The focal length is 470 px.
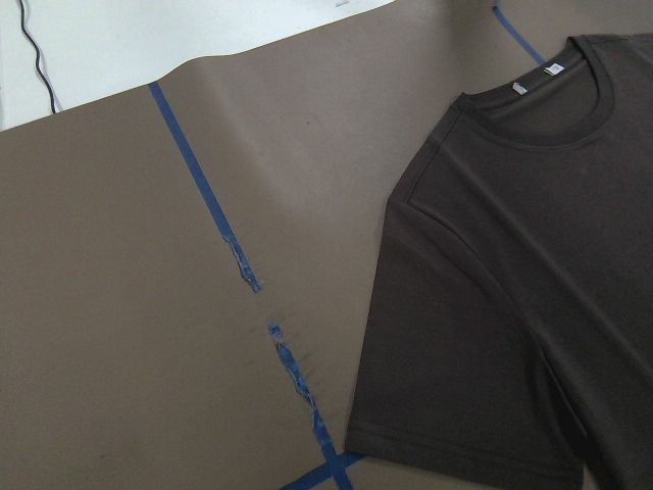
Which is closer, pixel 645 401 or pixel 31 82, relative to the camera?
pixel 645 401

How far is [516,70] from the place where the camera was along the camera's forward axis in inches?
20.77

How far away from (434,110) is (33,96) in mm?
493

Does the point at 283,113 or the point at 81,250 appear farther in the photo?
the point at 283,113

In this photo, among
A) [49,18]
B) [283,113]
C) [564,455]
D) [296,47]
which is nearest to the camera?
[564,455]

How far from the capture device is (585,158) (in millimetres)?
478

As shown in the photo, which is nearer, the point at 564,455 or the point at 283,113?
the point at 564,455

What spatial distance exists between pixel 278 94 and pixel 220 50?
0.216 metres

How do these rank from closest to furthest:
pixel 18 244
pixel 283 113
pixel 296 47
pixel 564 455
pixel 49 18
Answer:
pixel 564 455, pixel 18 244, pixel 283 113, pixel 296 47, pixel 49 18

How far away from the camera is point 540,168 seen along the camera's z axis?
469mm

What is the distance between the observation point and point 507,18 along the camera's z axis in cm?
56.4

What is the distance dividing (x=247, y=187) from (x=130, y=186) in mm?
106

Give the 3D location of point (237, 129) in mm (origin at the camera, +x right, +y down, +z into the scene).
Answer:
(-88, -117, 467)

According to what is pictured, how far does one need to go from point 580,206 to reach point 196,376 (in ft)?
1.242

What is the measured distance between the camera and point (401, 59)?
1.713 feet

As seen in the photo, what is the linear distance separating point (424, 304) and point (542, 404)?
117 mm

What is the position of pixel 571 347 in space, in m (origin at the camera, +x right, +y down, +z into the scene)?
(0.202, 0.082, 0.391)

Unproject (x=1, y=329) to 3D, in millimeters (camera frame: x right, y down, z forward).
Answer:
(-255, 64, 370)

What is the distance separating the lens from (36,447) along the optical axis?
0.335 meters

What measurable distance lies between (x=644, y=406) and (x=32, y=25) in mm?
830

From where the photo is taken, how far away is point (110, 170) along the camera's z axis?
437mm

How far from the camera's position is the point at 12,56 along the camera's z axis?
0.620 m

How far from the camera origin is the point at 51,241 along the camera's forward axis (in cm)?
40.4
